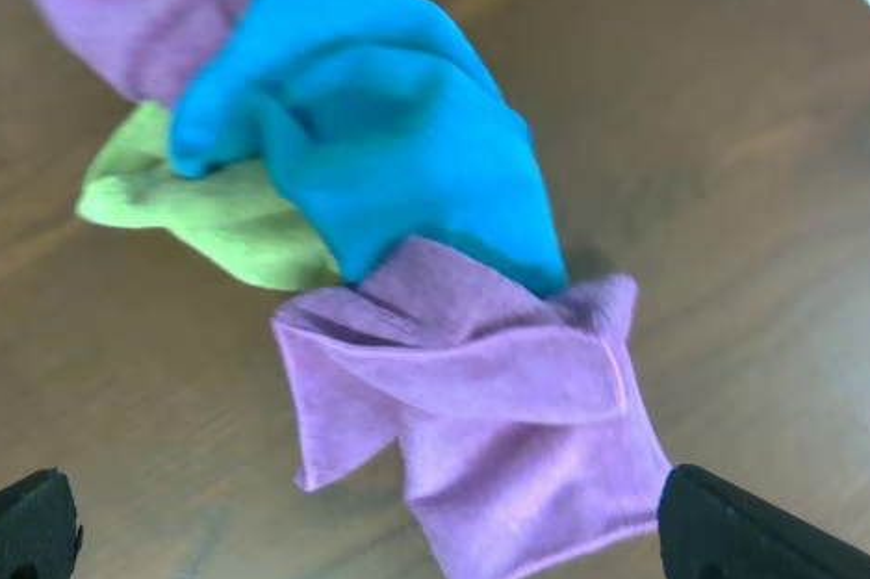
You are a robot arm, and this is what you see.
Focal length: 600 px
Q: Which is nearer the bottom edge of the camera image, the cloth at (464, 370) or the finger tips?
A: the finger tips
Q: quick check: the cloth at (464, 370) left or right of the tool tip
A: right
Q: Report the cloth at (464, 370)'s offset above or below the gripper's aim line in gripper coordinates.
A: 0.074 m down
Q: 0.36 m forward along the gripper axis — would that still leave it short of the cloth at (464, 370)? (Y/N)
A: N
